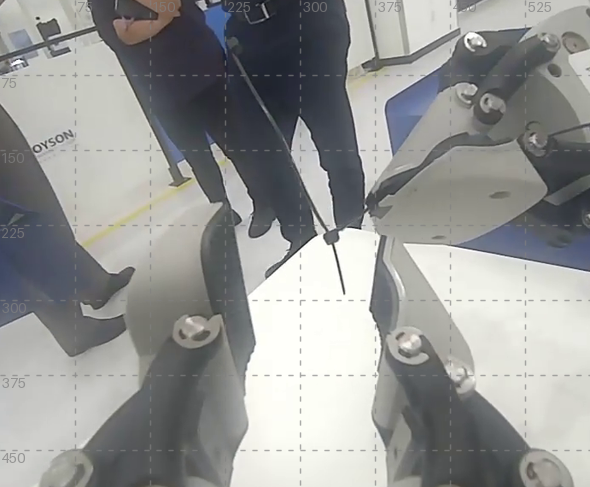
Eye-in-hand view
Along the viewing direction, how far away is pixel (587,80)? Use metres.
0.14 m
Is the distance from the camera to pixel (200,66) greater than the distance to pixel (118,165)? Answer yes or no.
No
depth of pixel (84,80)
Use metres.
2.79 m
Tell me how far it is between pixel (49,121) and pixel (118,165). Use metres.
0.53 m
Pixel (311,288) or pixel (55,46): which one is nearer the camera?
Pixel (311,288)
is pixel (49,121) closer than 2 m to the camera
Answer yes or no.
No
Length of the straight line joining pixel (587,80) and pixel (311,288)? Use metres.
0.42 m
